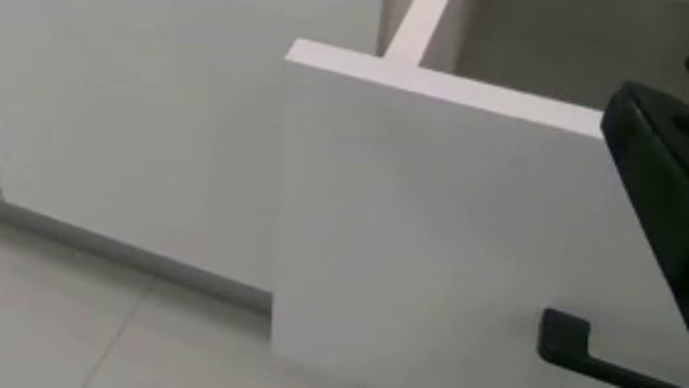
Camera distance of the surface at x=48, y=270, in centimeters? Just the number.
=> 83
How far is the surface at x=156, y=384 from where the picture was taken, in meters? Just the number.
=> 0.76
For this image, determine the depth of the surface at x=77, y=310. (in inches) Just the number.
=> 32
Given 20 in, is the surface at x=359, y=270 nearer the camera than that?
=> Yes
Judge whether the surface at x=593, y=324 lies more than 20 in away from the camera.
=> No
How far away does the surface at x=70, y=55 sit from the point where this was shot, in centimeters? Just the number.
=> 63
